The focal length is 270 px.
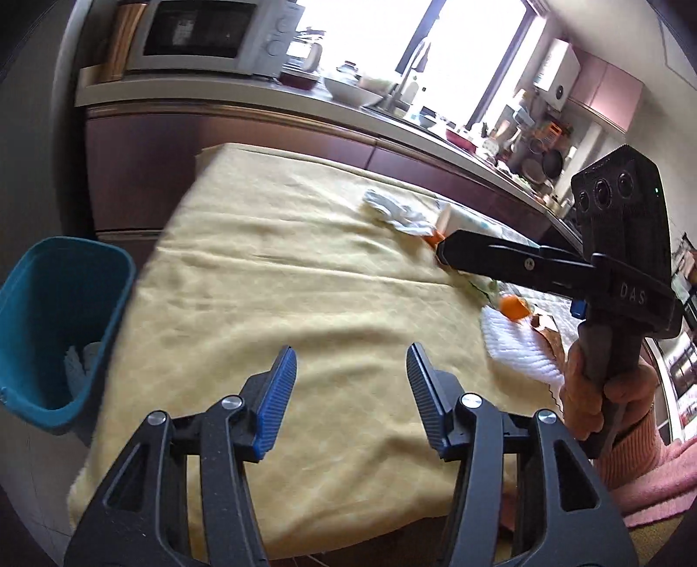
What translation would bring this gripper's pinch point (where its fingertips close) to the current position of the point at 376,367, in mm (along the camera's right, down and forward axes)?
(17, 20, 39)

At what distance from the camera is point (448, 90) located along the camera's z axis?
4.097 ft

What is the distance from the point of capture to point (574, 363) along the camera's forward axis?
4.95 inches

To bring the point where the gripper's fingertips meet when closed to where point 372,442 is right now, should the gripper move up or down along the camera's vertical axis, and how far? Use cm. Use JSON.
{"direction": "down", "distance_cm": 5.4}

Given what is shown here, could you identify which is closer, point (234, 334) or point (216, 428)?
point (216, 428)

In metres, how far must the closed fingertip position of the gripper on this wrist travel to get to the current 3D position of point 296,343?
0.04

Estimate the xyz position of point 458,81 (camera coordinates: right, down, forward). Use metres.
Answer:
(0.657, -1.234, 1.208)

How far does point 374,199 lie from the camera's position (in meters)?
0.32

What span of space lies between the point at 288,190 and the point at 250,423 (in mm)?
268

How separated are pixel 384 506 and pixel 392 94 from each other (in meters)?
1.31

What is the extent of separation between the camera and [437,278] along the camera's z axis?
0.28 meters

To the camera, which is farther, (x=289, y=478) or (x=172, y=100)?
(x=172, y=100)

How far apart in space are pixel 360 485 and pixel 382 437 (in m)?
0.03

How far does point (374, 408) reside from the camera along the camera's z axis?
0.15 m

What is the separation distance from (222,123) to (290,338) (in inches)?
19.94

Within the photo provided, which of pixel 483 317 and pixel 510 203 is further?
pixel 510 203

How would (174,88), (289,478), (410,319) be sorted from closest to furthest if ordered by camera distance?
1. (289,478)
2. (410,319)
3. (174,88)

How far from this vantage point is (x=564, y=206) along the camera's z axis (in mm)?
1505

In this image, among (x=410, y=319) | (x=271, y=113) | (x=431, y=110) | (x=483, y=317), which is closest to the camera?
(x=410, y=319)

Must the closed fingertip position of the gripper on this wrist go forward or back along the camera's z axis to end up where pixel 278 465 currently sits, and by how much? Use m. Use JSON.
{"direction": "back", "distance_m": 0.027}

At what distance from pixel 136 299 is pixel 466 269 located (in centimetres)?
18.6

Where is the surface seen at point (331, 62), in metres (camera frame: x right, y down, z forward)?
(-0.081, -0.901, 0.826)

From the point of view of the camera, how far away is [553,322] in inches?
10.43

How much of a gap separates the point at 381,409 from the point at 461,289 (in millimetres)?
185

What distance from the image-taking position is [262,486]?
0.09 meters

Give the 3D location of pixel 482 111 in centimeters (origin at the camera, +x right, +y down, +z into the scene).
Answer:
(90.1, -117.1, 140.4)

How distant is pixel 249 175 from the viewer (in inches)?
11.10
